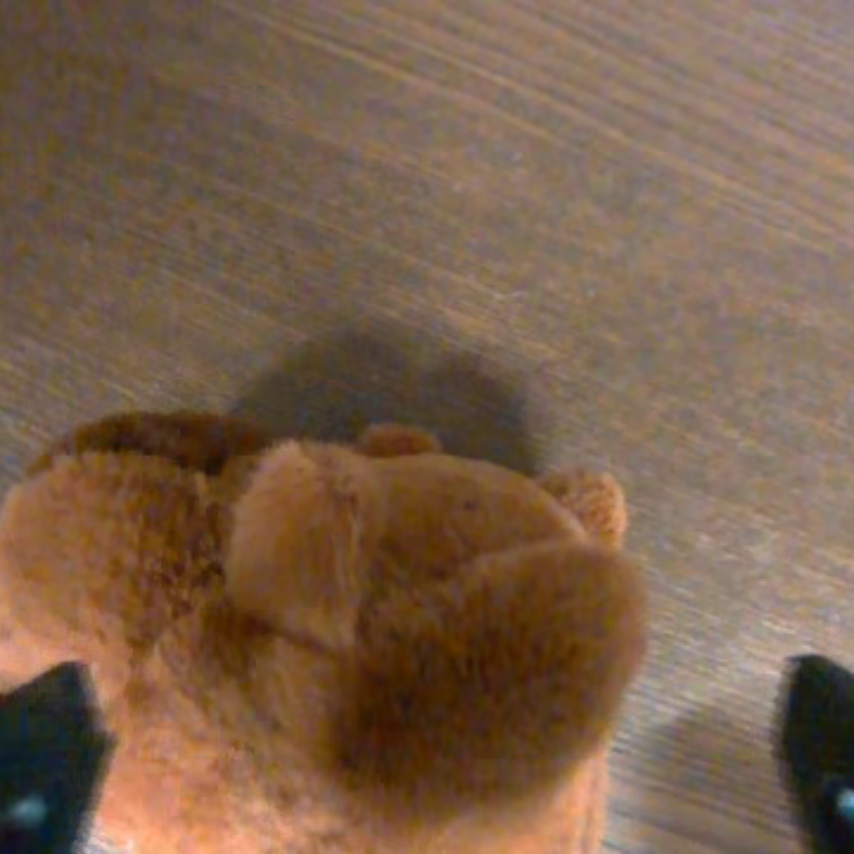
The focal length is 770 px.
What is the distance between the camera and the brown plush?
(A) 22.5 centimeters (B) 10.6 centimeters (C) 7.2 centimeters (D) 15.4 centimeters
(B) 10.6 centimeters
how much to move the arm left or right and up or down so it lines up with the brown plush
I need it in cm.
left: 1.3 centimeters, then up: 0.3 centimeters
